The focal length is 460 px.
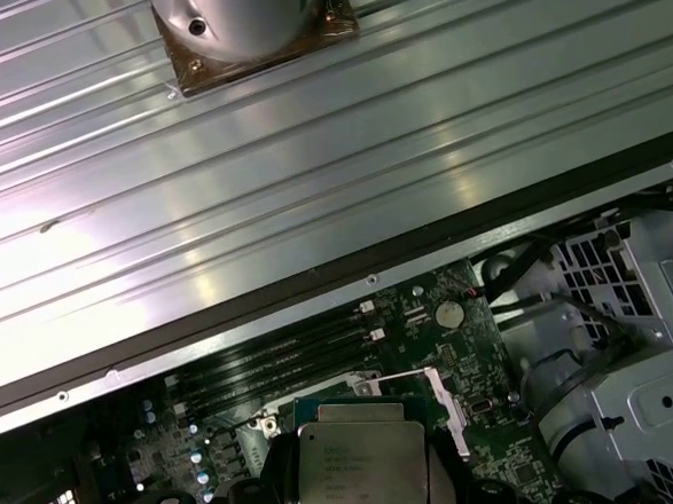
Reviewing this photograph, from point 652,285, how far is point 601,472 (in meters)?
0.162

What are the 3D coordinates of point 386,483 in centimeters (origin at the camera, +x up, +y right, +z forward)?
(-7.7, 1.7, 14.9)

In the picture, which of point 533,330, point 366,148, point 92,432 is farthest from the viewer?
point 366,148

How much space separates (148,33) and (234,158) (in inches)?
5.47

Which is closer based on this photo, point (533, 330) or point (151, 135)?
point (533, 330)

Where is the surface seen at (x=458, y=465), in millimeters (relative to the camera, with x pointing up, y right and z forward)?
(-61, 35, 129)

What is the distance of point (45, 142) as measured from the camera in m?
0.383

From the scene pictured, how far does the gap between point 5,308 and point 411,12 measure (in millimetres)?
425

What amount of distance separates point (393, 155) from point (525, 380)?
0.202m

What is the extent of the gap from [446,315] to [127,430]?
0.247m

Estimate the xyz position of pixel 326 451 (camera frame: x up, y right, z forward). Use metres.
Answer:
(-0.066, -0.003, 0.149)

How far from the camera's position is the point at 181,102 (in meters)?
0.384

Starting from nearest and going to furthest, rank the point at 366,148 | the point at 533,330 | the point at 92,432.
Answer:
the point at 92,432
the point at 533,330
the point at 366,148

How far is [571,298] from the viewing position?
1.098 feet

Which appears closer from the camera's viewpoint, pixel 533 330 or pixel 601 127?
pixel 533 330

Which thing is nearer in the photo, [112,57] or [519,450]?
[519,450]

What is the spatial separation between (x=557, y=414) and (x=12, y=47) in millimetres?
545

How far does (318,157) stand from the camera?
0.379m

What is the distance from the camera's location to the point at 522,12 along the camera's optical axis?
38.9 cm

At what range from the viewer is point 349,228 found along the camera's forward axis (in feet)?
1.224

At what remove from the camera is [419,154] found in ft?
1.238

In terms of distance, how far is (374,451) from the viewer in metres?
0.150

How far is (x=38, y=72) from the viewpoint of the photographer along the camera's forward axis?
0.390 metres
